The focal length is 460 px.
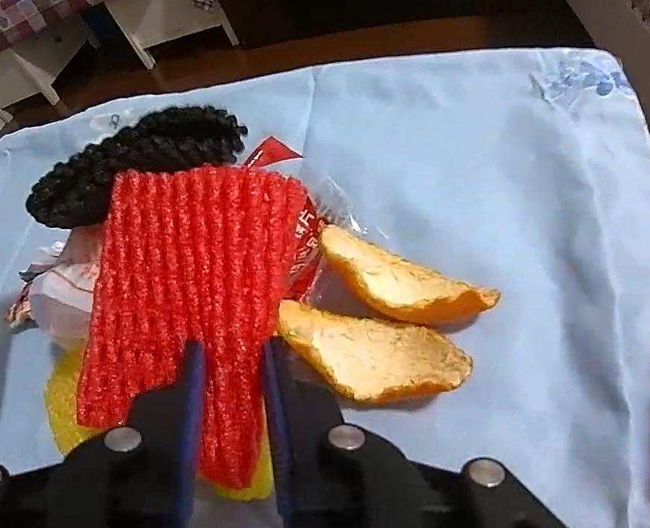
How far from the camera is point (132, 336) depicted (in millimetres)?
123

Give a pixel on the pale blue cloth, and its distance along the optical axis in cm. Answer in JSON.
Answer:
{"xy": [499, 181], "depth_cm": 19.1}

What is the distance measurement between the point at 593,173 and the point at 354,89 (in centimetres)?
13.4

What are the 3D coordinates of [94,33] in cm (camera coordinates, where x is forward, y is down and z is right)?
(173.7, -108.6, -103.9)

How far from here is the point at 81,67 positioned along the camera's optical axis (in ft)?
5.668

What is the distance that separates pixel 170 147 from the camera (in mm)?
141

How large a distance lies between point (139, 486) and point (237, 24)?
4.583 feet

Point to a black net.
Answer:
(136, 166)

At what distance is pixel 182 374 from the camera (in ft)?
0.331

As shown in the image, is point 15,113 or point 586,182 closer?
point 586,182

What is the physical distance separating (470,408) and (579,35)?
1182mm

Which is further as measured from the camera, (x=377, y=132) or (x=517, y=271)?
(x=377, y=132)

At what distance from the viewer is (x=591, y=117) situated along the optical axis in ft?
0.609

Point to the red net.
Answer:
[195,270]

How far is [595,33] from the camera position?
750 mm

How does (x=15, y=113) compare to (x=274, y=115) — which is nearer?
(x=274, y=115)

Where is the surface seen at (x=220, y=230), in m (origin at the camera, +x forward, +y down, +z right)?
(0.130, -0.010, -0.030)

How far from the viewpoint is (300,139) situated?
23.5 cm

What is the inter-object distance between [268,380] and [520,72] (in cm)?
20.5

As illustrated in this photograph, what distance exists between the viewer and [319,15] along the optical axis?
1149mm
